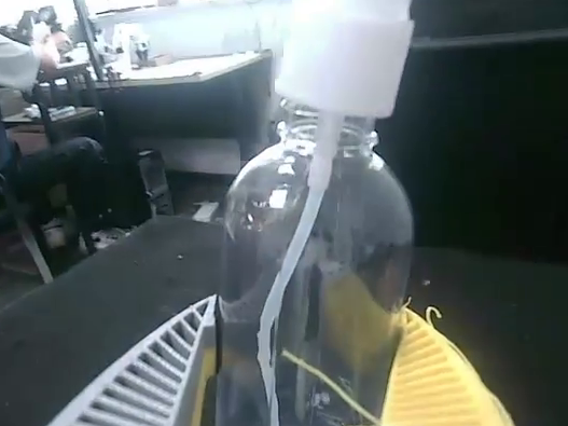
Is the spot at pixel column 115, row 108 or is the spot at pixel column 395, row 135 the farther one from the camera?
the spot at pixel column 115, row 108
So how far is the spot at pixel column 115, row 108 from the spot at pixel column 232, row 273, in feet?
approx. 7 ft
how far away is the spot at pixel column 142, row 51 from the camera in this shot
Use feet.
approx. 8 ft
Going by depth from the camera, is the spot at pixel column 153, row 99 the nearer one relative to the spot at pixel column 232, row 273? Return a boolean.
false
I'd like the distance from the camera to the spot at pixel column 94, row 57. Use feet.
approx. 7 ft
